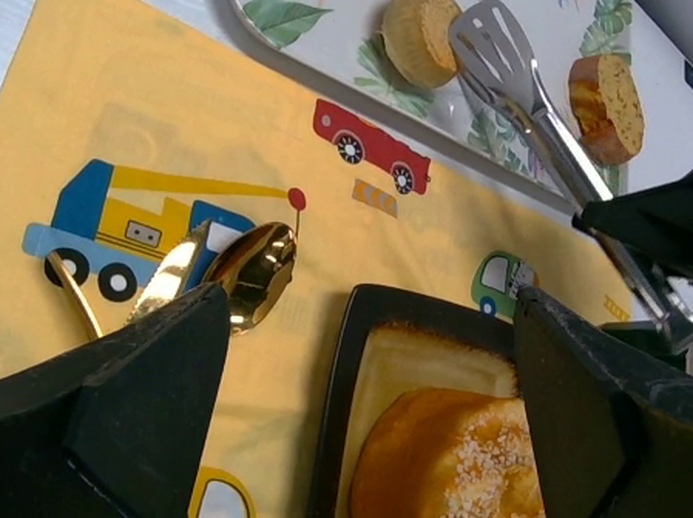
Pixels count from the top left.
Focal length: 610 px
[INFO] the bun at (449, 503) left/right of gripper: right
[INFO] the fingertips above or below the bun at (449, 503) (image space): above
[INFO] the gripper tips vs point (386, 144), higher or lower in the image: lower
